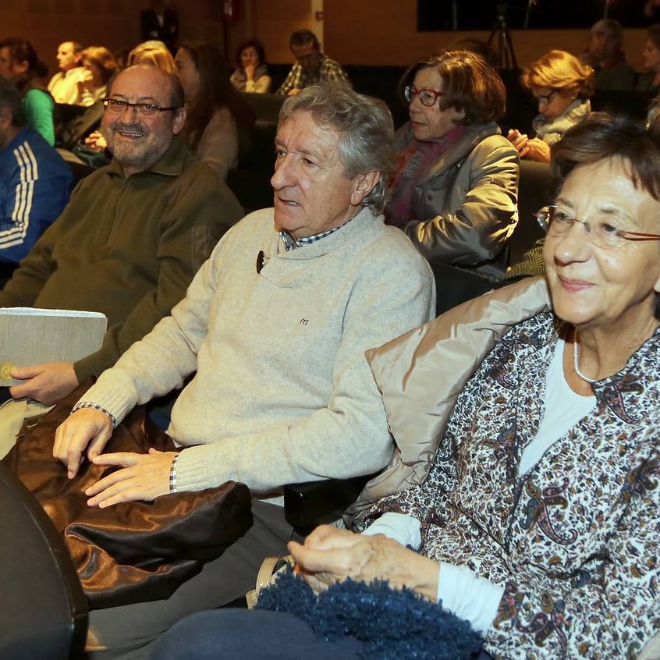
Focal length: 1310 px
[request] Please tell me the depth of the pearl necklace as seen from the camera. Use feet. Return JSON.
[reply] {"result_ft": 5.4}
